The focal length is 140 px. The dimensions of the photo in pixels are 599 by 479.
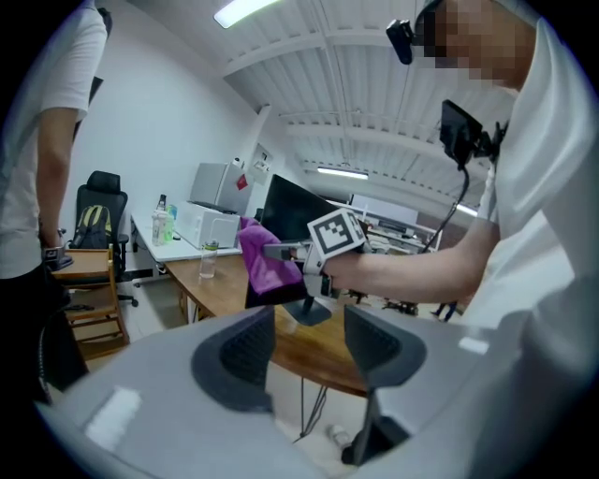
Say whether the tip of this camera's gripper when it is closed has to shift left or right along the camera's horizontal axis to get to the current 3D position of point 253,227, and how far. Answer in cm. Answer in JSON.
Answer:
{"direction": "left", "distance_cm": 10.9}

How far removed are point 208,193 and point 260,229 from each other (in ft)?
4.62

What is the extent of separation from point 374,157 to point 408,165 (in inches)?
27.40

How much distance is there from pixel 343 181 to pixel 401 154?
1.71 meters

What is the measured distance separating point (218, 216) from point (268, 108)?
7.132 feet

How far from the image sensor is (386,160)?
2420mm

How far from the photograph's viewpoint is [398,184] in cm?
292.6

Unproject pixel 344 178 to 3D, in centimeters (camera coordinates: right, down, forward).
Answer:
(111.8, -163.8, 359.4)

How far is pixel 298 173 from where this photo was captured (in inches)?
141.34

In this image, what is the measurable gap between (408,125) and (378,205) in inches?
111.56

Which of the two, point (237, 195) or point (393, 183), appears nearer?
point (237, 195)

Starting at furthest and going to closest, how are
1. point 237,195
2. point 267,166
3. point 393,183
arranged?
point 393,183 > point 267,166 > point 237,195

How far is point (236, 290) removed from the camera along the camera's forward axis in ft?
1.72

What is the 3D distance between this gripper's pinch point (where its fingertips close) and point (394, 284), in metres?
0.17

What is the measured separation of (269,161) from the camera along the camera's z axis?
2187mm

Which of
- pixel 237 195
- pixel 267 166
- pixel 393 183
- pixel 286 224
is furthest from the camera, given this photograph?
pixel 393 183

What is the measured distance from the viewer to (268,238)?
0.29 meters

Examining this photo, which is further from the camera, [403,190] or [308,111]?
[403,190]

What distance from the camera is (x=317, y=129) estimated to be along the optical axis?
6.641ft

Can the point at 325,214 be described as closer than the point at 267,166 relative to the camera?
Yes

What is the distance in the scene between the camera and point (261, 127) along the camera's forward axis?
175.8 cm

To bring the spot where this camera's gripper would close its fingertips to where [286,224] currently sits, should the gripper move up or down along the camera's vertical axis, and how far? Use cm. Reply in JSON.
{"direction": "up", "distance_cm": 9.0}

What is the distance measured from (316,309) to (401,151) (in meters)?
2.85

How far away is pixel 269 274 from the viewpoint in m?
0.28

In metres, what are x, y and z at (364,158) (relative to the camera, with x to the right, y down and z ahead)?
(1.288, -1.696, 2.635)

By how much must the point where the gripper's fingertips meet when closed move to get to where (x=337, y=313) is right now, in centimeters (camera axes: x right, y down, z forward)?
(13.8, 27.5, 45.4)

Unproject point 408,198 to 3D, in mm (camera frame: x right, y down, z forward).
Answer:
(2688, -1019, 3083)
